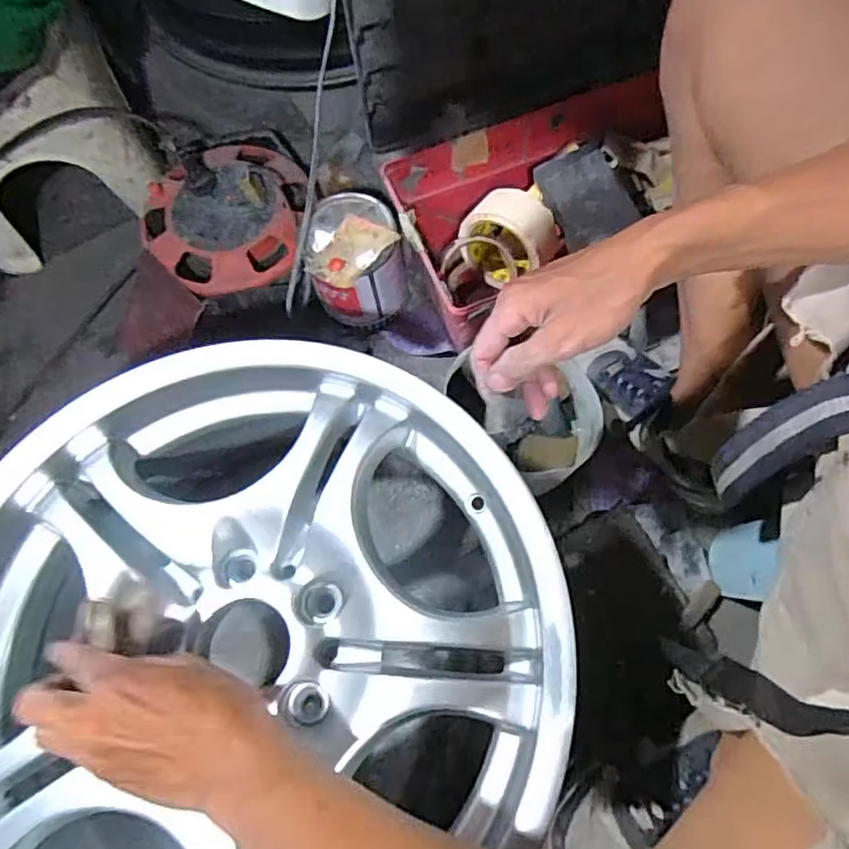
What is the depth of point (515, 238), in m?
0.627
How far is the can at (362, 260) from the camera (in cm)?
66.8
